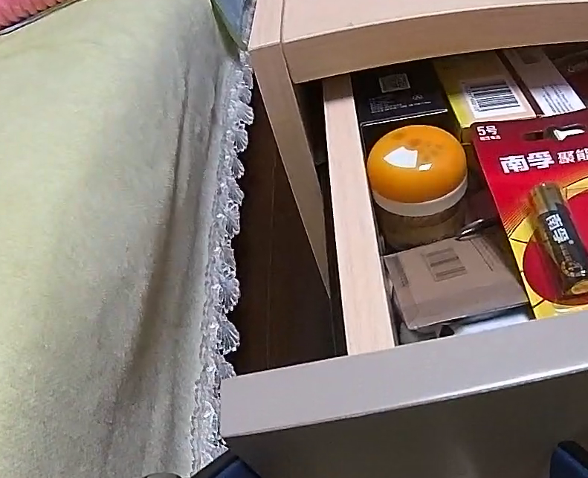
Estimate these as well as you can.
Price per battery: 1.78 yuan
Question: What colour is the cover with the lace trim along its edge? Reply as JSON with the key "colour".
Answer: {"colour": "pale green"}

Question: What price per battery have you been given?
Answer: 1.78 yuan

Question: What is the depth value of the grey card at (449,281)? Roughly is fine.
Answer: approximately 21cm

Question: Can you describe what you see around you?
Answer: I'm looking down at an open drawer in a light wooden cabinet, filled with small boxes, a rounded container and a packaged battery. To the left is a soft, pale green fabric surface edged with lace trim.

